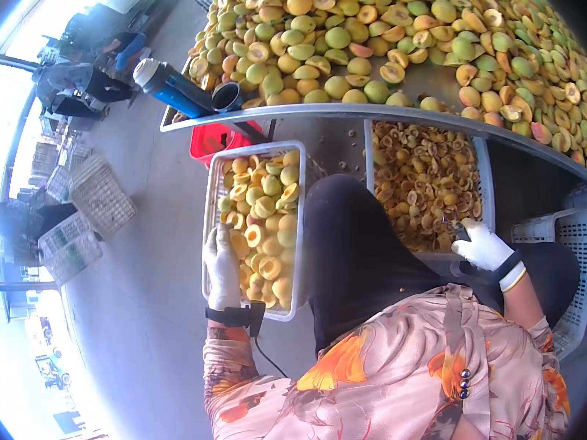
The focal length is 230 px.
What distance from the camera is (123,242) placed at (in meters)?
1.269

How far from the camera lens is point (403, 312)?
10.18 inches

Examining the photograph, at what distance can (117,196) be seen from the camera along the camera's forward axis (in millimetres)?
1155

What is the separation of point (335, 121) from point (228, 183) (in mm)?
510

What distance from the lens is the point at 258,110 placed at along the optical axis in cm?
48.2

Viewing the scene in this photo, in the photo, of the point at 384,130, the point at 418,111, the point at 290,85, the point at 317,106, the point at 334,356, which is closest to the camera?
the point at 334,356

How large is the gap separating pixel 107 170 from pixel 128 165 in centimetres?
67.5

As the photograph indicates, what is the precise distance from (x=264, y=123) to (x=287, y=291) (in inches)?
25.46

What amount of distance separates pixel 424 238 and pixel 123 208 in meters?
1.695

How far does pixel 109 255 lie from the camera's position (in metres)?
1.310

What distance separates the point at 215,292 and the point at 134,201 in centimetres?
146.6

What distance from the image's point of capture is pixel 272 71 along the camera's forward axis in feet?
1.561

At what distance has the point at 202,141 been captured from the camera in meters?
0.870

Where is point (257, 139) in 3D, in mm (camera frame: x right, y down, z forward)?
(-135, -305, 804)

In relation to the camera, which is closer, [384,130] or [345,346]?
[345,346]

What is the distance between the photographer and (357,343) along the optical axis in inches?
9.34

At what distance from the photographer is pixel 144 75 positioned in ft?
1.239

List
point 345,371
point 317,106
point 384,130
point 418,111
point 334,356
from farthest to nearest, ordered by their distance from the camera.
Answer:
point 384,130
point 317,106
point 418,111
point 334,356
point 345,371

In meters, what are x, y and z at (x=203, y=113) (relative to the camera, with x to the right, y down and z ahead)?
(-0.253, -0.308, 0.557)

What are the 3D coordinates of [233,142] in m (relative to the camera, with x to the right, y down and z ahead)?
(-0.213, -0.280, 0.763)

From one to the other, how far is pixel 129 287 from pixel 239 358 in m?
1.524

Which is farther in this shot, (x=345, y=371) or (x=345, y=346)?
(x=345, y=346)

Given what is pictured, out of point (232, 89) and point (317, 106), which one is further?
point (232, 89)
